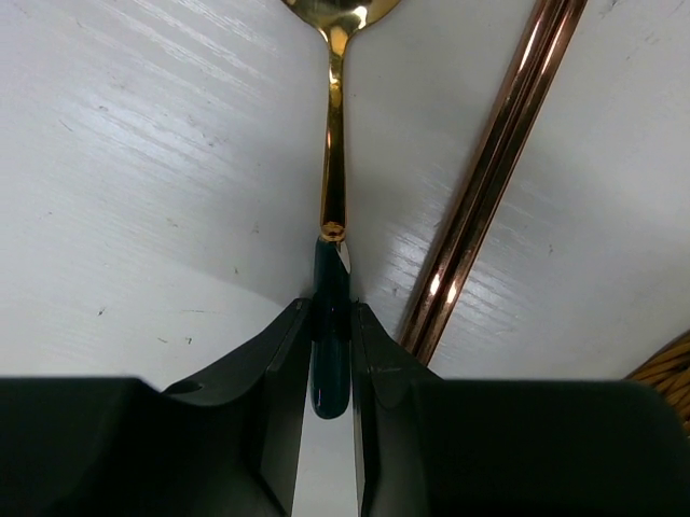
What's the camera's distance to the spot at x=185, y=61? Approximately 4.2 inches
Could you estimate how far the gold-headed spoon at x=335, y=163 is from the camera? Approximately 4.7 inches
how far apart the white table at x=140, y=163 and the reddish-brown chopsticks at x=491, y=183 Approximately 4.0 inches
How far off is the reddish-brown chopsticks at x=491, y=183 from whoever took this picture? Approximately 4.8 inches
